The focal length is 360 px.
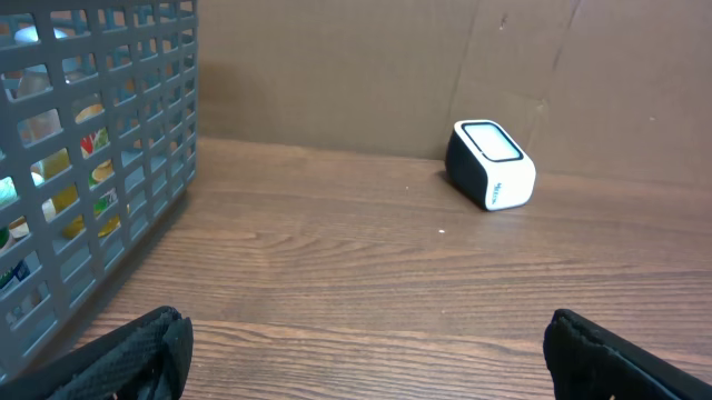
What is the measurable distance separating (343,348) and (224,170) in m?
0.334

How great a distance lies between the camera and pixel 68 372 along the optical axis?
0.201ft

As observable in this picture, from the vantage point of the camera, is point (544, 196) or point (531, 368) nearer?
point (531, 368)

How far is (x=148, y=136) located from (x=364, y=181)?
0.994 ft

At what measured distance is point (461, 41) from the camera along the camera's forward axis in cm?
54.4

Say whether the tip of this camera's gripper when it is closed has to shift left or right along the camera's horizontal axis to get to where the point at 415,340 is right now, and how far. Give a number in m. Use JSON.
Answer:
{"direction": "right", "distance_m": 0.049}

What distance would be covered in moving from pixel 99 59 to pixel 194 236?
0.206m

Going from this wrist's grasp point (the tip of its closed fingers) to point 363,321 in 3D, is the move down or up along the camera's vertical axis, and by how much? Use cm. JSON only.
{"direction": "down", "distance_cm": 7.0}

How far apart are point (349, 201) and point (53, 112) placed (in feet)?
1.070

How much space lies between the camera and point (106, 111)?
232 mm

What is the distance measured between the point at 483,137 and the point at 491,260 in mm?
197

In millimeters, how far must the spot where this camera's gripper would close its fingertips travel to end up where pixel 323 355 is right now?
203

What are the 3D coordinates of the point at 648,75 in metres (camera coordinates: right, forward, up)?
(0.459, 0.563, 0.199)

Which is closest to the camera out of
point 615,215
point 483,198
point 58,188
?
point 58,188

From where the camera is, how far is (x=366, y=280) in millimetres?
354

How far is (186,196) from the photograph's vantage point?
0.447 m

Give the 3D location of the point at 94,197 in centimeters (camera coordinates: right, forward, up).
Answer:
(-17.2, 23.4, 0.2)

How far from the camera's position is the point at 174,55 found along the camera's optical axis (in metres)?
0.310

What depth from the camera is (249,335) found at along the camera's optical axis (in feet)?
0.936

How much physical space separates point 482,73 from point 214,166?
1.425 ft

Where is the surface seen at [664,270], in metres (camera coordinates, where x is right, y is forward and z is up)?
(0.364, 0.423, -0.083)

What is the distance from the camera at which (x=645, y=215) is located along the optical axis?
0.540 metres

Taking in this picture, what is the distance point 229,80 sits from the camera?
58.1 cm

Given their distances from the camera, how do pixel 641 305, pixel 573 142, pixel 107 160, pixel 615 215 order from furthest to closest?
pixel 573 142, pixel 615 215, pixel 641 305, pixel 107 160

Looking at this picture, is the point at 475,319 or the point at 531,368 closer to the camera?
the point at 531,368

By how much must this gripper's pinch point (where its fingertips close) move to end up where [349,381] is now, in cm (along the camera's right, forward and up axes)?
(-0.4, 16.6, -9.8)

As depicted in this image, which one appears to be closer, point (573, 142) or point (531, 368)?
point (531, 368)
